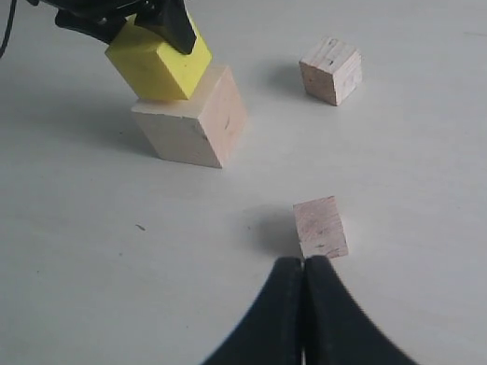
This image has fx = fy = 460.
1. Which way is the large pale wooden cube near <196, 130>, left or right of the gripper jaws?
I'd say left.
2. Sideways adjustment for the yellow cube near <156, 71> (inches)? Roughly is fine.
My estimate is 5in to the left.
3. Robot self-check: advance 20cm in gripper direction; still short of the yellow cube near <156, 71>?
Yes
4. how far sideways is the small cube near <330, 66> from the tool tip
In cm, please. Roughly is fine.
Just about 4cm to the right.
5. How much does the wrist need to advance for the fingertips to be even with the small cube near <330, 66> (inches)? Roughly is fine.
Something like 16in.
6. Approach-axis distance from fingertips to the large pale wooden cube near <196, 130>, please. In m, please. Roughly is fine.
That'd be 0.34m.
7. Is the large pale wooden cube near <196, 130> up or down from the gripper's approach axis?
Go down.
